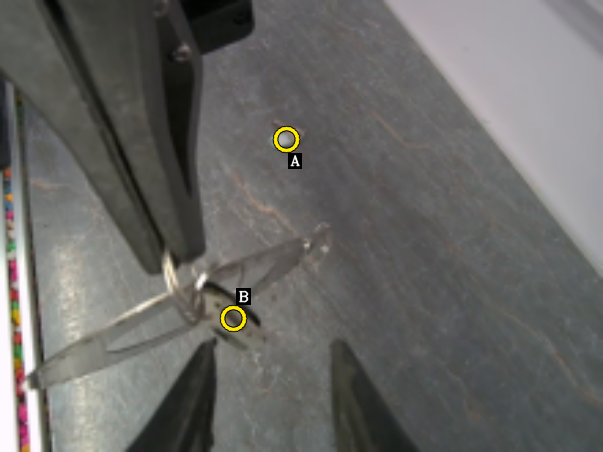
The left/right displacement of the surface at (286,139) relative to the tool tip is 27 millimeters right.
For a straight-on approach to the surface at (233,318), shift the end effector 10 millimeters left and 17 millimeters up.
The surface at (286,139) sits 465 millimeters from the camera.
